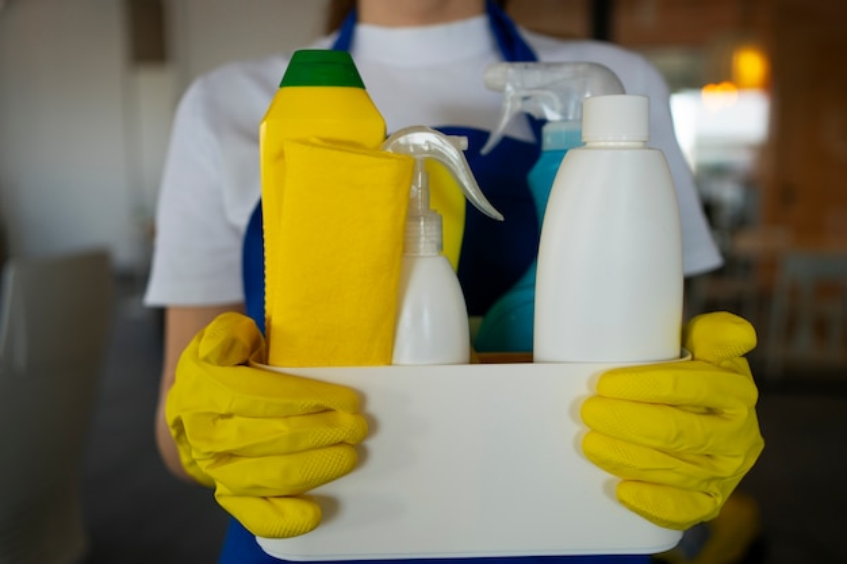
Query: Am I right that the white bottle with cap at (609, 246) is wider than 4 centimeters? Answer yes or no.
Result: yes
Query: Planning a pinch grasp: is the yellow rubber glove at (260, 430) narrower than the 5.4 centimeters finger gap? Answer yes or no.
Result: no
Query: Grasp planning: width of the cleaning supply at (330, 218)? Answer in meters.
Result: about 0.078 meters
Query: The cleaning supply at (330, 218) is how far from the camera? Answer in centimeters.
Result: about 70.6 centimeters
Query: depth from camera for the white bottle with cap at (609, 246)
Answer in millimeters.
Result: about 707 millimeters
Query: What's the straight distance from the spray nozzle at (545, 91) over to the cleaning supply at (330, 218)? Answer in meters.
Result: about 0.184 meters
